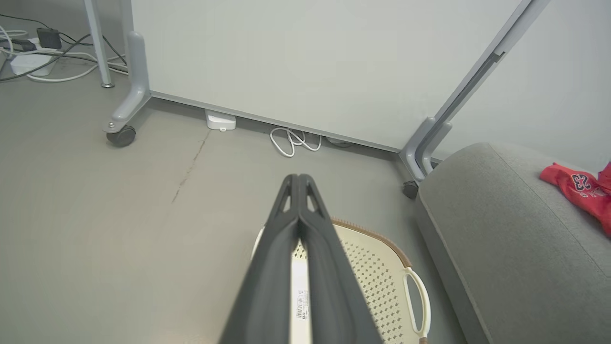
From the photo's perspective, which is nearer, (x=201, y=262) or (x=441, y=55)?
(x=201, y=262)

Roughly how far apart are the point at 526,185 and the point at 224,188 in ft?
2.22

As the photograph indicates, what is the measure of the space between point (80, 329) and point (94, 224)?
0.20m

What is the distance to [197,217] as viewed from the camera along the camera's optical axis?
0.54m

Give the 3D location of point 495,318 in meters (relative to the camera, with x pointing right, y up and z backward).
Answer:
(0.347, -0.281, -0.406)

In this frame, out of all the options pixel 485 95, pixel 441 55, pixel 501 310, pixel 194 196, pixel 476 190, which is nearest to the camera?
pixel 501 310

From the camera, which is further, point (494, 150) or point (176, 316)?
point (494, 150)

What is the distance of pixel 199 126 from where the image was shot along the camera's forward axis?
30.37 inches

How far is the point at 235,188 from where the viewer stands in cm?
63.7

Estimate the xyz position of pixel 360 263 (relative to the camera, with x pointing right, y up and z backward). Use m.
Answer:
(0.119, -0.217, -0.508)

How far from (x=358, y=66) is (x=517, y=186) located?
487 mm

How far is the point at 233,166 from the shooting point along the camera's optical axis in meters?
0.69

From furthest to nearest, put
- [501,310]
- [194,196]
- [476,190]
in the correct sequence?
[194,196] > [476,190] > [501,310]

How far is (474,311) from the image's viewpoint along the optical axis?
44.8cm

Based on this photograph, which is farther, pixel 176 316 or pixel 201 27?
pixel 201 27

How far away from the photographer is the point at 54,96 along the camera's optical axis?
26.35 inches

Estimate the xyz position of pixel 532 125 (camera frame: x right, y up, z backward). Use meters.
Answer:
(0.864, 0.150, -0.855)

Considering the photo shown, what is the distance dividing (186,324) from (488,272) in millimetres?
568

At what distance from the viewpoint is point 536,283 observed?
1.189 ft

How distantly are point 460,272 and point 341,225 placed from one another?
0.29 meters

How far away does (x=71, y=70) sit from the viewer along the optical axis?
0.78 meters

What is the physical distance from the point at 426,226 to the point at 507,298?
25.2cm

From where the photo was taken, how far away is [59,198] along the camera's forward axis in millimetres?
474
